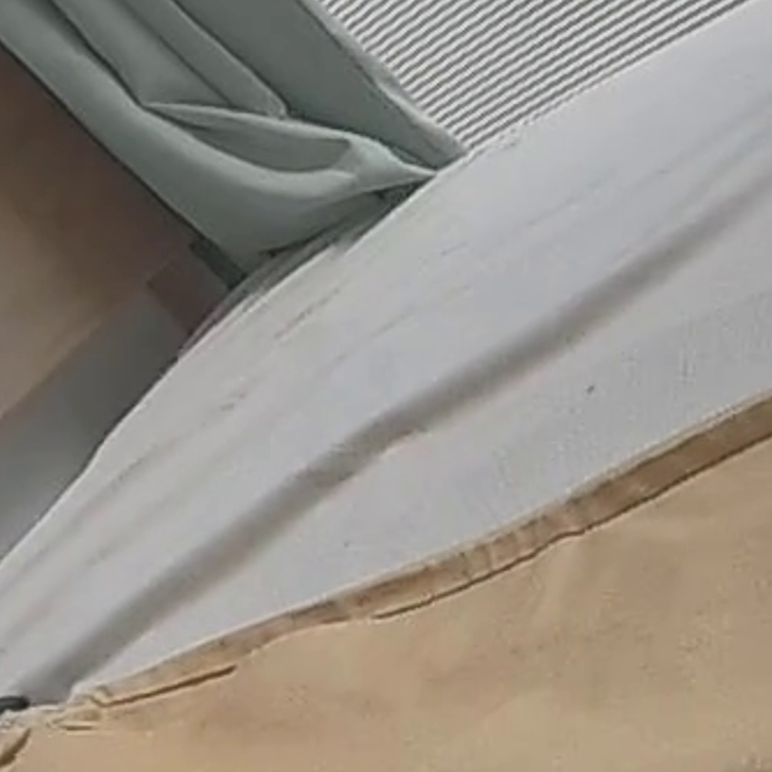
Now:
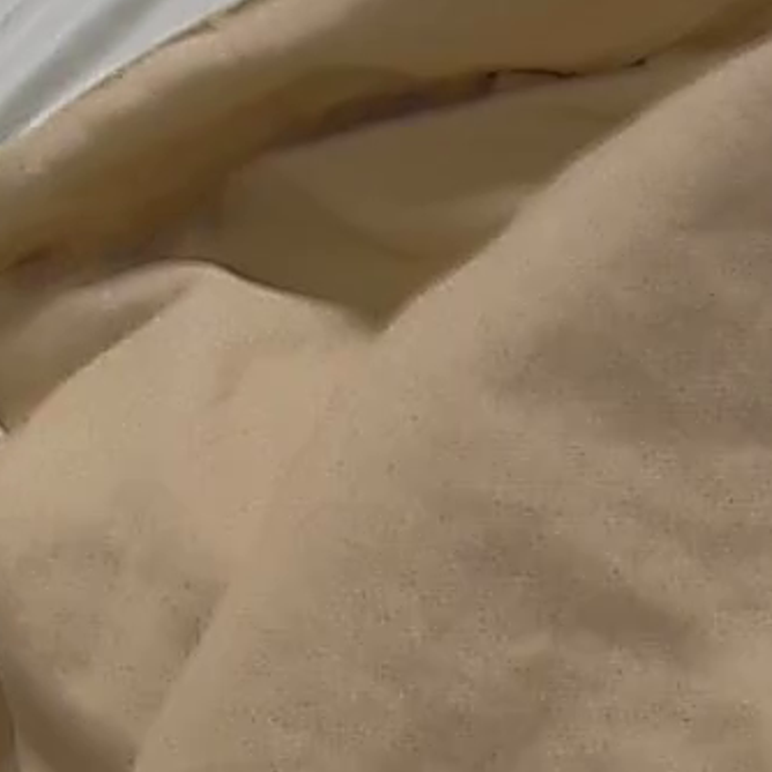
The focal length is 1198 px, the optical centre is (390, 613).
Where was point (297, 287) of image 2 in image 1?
out of view
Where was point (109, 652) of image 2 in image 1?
out of view
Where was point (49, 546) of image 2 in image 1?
out of view
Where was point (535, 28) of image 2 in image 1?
out of view
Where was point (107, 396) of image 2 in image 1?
out of view
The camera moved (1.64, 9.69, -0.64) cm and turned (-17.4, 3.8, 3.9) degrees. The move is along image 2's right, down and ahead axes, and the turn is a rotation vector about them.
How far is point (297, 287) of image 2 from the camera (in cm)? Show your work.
Match in image 1: out of view, so can't triangulate
Estimated depth ≈ 26.2 cm
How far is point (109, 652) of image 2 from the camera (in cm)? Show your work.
Match in image 1: out of view, so can't triangulate
Estimated depth ≈ 20.1 cm
